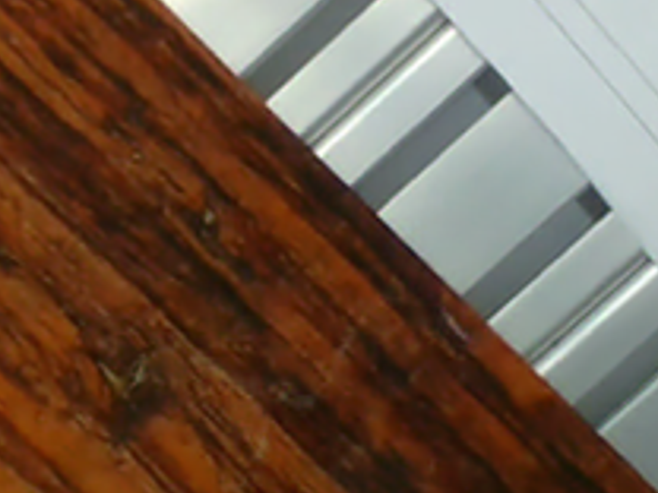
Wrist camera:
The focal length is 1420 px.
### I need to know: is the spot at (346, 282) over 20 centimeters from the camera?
yes

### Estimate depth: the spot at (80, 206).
Roughly 36.6 centimeters.

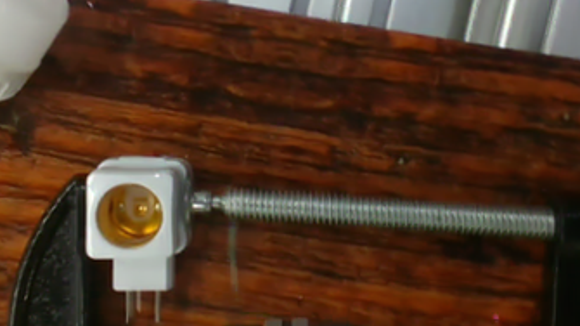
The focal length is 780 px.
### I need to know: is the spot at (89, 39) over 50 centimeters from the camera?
no

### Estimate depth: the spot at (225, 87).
Roughly 38.4 centimeters.

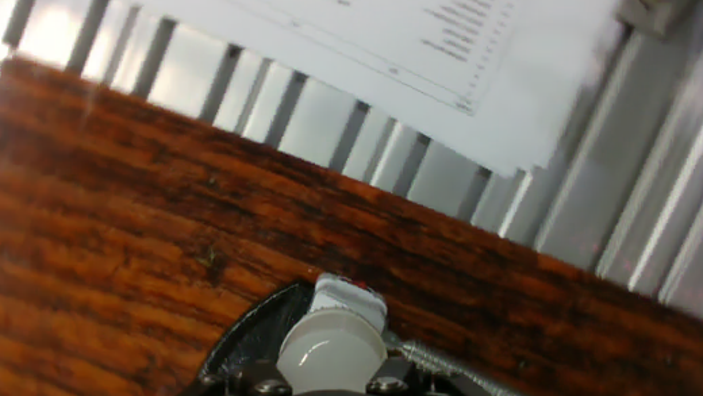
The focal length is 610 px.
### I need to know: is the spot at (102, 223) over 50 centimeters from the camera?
no

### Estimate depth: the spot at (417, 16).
Roughly 34.2 centimeters.

